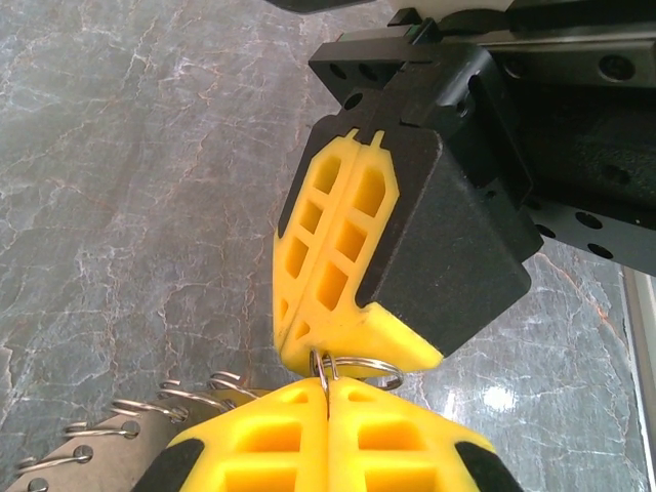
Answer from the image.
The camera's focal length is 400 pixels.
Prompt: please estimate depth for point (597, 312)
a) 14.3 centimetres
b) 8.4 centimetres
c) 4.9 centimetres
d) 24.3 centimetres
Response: d) 24.3 centimetres

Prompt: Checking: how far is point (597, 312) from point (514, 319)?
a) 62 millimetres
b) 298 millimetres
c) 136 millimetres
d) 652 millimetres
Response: a) 62 millimetres

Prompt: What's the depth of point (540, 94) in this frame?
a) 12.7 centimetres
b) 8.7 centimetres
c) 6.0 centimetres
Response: b) 8.7 centimetres

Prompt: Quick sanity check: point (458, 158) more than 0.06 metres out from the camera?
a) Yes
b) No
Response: a) Yes

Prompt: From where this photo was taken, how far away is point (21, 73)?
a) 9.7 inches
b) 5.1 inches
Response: a) 9.7 inches

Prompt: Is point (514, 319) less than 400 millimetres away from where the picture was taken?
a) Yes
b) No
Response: a) Yes

